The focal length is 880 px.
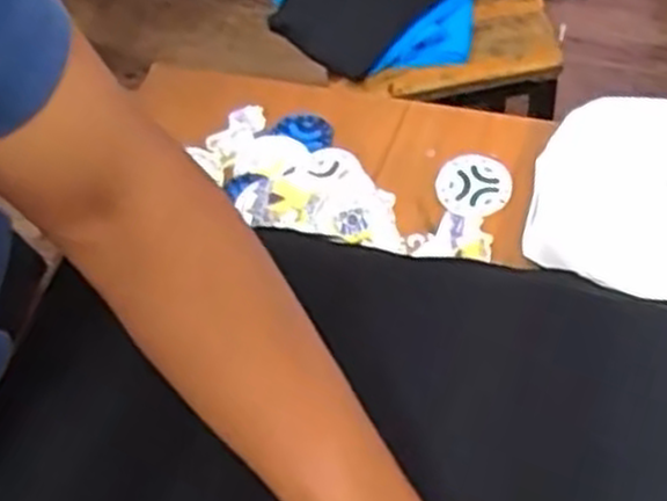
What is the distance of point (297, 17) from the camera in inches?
47.16

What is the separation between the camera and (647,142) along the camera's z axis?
66.5 centimetres

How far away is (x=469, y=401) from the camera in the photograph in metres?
0.526

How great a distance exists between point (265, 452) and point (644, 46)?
5.154 ft

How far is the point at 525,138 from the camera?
713 millimetres

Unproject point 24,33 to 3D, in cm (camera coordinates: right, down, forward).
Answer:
(-11.2, -7.9, 32.1)

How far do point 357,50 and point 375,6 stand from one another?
8.5 cm

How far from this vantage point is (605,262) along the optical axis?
65.3cm

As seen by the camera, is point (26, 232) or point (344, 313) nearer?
point (344, 313)

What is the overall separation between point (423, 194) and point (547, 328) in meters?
0.216

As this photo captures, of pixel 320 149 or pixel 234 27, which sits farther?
pixel 234 27

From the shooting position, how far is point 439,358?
538 millimetres

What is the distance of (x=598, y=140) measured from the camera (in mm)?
674

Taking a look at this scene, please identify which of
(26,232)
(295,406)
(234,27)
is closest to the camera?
(295,406)

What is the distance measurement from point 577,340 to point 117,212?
0.282 meters

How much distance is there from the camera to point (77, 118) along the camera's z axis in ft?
1.186

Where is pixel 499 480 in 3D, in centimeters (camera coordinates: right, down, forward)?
(9.4, 12.8, 50.9)

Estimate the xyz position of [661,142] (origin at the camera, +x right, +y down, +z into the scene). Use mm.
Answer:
(252, -83, 664)

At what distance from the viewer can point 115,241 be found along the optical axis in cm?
38.9

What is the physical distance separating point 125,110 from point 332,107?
0.416m

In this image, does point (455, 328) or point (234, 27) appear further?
point (234, 27)

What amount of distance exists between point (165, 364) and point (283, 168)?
33.4 centimetres

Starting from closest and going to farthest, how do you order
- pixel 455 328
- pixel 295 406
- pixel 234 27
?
pixel 295 406, pixel 455 328, pixel 234 27
